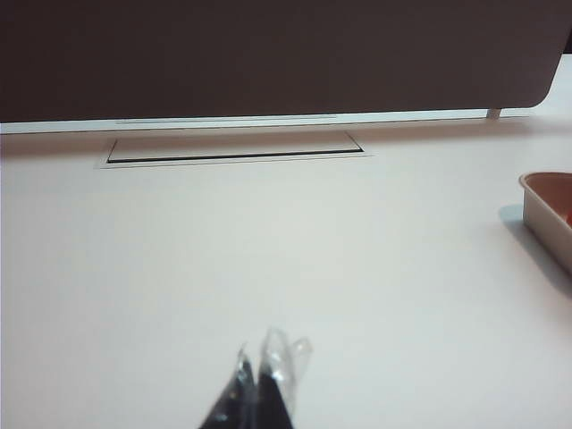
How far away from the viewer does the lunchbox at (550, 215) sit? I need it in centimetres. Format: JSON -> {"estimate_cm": 38.6}
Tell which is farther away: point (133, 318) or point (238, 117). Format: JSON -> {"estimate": "point (238, 117)"}
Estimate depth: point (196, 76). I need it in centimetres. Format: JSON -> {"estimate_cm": 64.2}
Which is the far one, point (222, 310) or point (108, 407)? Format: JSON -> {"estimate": "point (222, 310)"}
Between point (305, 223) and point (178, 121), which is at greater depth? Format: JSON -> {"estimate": "point (178, 121)"}
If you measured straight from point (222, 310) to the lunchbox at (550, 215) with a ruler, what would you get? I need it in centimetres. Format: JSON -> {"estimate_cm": 31.4}
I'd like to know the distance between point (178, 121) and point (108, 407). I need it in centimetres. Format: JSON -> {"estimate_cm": 53.5}
